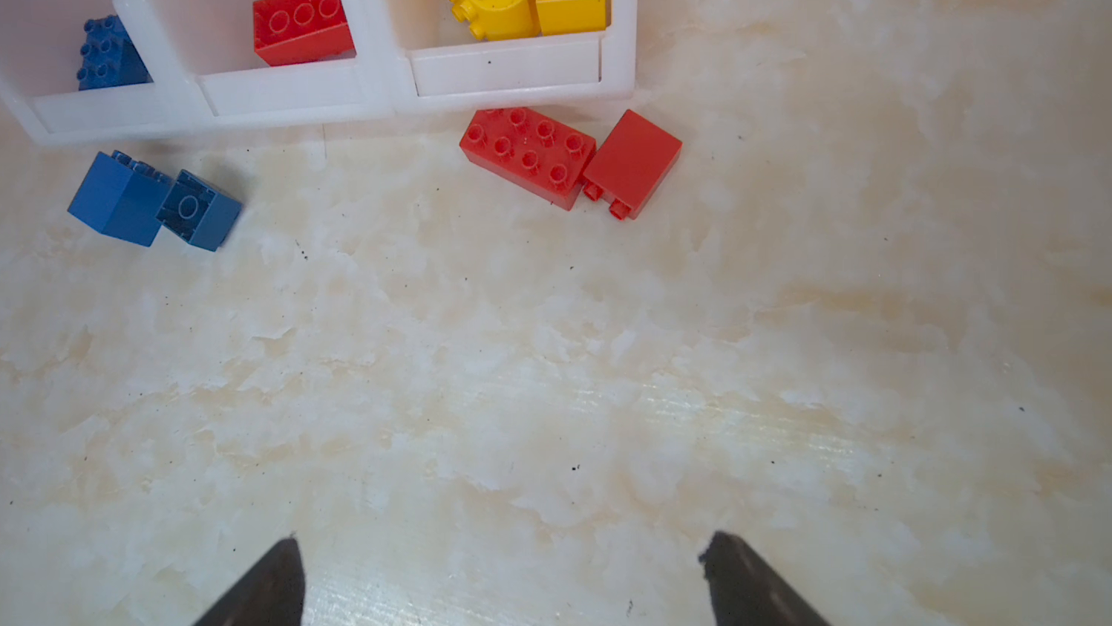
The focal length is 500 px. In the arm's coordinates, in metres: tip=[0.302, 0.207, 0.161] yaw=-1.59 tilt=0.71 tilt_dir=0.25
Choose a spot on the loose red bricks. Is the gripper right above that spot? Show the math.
Loose red bricks: pixel (529, 157)
Going straight down, the gripper lands at: (571, 476)
Error right in the image ≈ -0.016 m
Error up in the image ≈ 0.144 m
Image right, in the arm's axes = (cos(yaw), sin(yaw)) = (cos(-1.59), sin(-1.59)) = (-0.019, -1.000)
Image up, in the arm's axes = (-sin(yaw), cos(yaw)) = (1.000, -0.019)
Move = error right * image right + error up * image up = -0.016 * (-0.019, -1.000) + 0.144 * (1.000, -0.019) = (0.144, 0.013) m
Goal = tip + move = (0.302, 0.207) + (0.144, 0.013) = (0.446, 0.220) m
Distance to move = sqrt(0.144^2 + 0.013^2) = 0.145 m
Lined up (within 0.02 m)? 0.145 >= 0.02, so no
